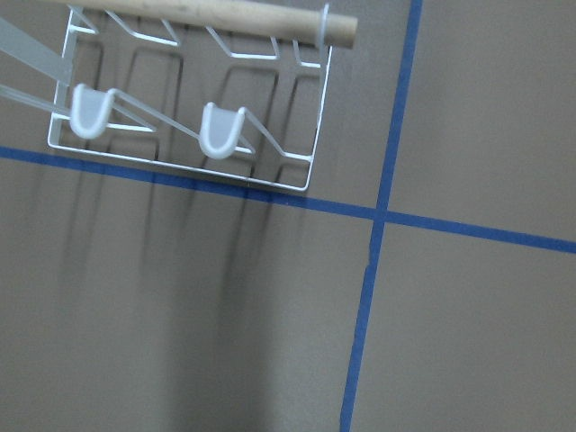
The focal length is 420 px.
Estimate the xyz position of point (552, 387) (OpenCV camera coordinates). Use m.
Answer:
(0.222, 0.146, 0.349)

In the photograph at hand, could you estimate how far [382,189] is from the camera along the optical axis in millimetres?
358

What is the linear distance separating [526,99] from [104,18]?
1.221 ft

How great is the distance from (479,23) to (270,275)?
11.10 inches

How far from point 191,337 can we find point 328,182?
0.593 ft

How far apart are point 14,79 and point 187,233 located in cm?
21.0

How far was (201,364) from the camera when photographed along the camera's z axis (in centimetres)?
36.3

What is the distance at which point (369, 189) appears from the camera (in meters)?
0.358

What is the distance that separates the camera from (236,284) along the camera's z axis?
0.363 metres

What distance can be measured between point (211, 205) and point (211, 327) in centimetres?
10.6

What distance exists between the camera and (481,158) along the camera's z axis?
355mm

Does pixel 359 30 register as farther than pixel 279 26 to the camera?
Yes

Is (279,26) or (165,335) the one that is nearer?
(279,26)

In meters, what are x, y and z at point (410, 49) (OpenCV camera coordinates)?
(0.105, -0.142, 0.359)

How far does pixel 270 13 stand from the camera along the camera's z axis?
0.618 feet

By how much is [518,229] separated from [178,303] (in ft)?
0.981

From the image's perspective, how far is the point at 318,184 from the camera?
360mm

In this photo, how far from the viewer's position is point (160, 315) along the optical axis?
36.5 centimetres

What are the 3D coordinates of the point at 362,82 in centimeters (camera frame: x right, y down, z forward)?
(6.3, -11.4, 35.9)

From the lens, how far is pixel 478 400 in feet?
1.155
